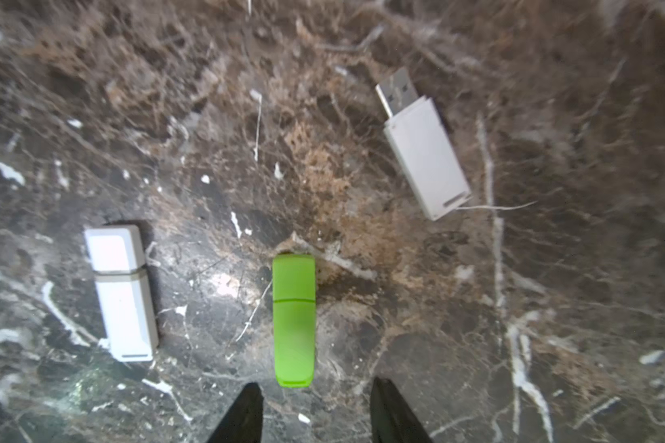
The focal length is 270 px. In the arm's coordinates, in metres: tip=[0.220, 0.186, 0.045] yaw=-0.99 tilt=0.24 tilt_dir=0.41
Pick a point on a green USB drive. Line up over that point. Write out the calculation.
Green USB drive: at (294, 318)
Going straight down, the gripper lands at: (316, 347)
Error right in the image: about -0.010 m
Error up in the image: about 0.014 m
Image right, in the arm's axes = (cos(yaw), sin(yaw)) = (cos(-0.99), sin(-0.99)) = (0.549, -0.836)
Image up, in the arm's axes = (-sin(yaw), cos(yaw)) = (0.836, 0.549)
Move = error right * image right + error up * image up = -0.010 * (0.549, -0.836) + 0.014 * (0.836, 0.549) = (0.006, 0.016) m
Target = tip + move = (0.220, 0.186) + (0.006, 0.016) = (0.226, 0.202) m
Length of the move = sqrt(0.006^2 + 0.016^2) = 0.017 m
Lined up before moving (within 0.02 m)? 0.017 < 0.02, so yes
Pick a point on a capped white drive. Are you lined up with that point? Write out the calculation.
Capped white drive: at (122, 293)
Going straight down, the gripper lands at: (316, 347)
Error right in the image: about -0.080 m
Error up in the image: about 0.025 m
Image right, in the arm's axes = (cos(yaw), sin(yaw)) = (cos(-0.99), sin(-0.99)) = (0.549, -0.836)
Image up, in the arm's axes = (-sin(yaw), cos(yaw)) = (0.836, 0.549)
Move = error right * image right + error up * image up = -0.080 * (0.549, -0.836) + 0.025 * (0.836, 0.549) = (-0.023, 0.081) m
Target = tip + move = (0.220, 0.186) + (-0.023, 0.081) = (0.197, 0.267) m
Length of the move = sqrt((-0.023)^2 + 0.081^2) = 0.084 m
Lined up (within 0.02 m)? 0.084 >= 0.02, so no
